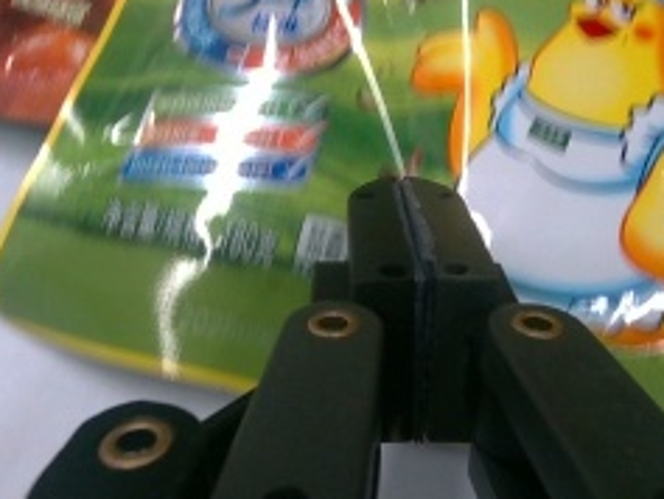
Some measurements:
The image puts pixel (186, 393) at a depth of 11.2 cm.
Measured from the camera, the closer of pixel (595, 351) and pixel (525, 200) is pixel (595, 351).
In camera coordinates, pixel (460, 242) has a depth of 8.6 cm.
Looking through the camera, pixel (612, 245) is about 10.2 cm away.
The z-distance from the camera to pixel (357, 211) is 9.5 cm.
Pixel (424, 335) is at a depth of 8.0 cm.
